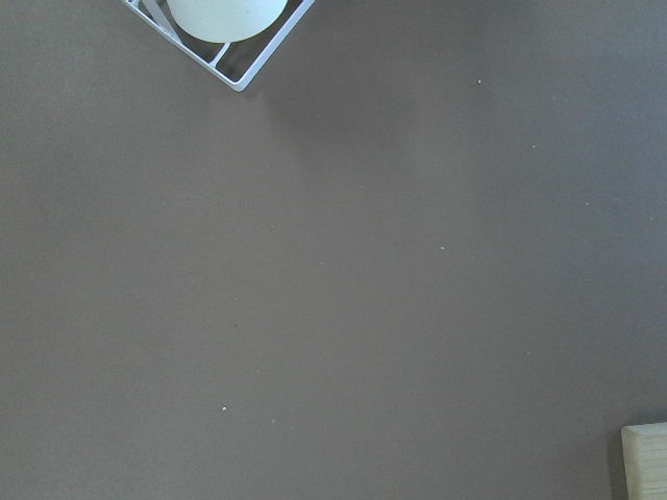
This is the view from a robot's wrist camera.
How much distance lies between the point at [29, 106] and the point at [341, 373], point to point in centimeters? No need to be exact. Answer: about 32 centimeters
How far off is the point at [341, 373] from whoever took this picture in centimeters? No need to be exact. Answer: about 37 centimeters
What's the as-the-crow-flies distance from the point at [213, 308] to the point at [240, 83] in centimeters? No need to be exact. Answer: about 17 centimeters
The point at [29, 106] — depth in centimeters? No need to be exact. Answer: about 38 centimeters
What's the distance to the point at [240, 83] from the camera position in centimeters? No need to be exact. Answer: about 38 centimeters
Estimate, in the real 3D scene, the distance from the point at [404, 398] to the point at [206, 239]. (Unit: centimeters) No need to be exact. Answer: about 19 centimeters
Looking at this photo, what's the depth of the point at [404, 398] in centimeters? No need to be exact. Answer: about 37 centimeters
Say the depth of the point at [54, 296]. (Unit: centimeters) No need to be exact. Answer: about 37 centimeters
